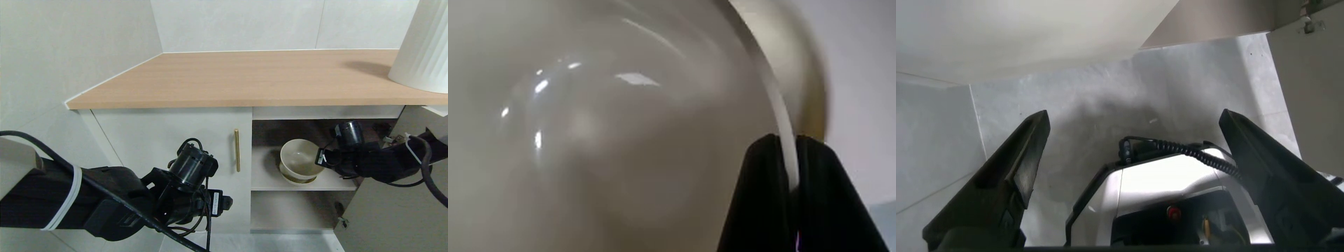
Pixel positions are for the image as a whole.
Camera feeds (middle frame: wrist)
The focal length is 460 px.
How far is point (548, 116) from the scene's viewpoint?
0.204 meters

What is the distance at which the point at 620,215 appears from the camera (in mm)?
198

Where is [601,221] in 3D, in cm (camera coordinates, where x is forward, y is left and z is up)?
(20.0, 2.8, -4.1)

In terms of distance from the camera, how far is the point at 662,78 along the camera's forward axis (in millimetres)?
186

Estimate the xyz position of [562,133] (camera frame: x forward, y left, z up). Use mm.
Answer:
(204, 44, -3)

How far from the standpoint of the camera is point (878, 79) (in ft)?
0.718

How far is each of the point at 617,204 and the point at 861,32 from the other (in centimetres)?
14.6

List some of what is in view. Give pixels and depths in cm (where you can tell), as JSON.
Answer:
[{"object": "dish", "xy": [784, 41]}, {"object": "bowl", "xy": [546, 193], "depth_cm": 20.4}]

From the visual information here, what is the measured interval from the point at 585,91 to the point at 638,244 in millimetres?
66

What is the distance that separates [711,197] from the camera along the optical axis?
180 millimetres

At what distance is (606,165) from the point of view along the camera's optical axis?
20.0 cm

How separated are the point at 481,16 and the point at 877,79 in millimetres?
173

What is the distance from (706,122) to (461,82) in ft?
0.311

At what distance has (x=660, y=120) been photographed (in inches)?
7.51

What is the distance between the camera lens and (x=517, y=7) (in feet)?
0.597
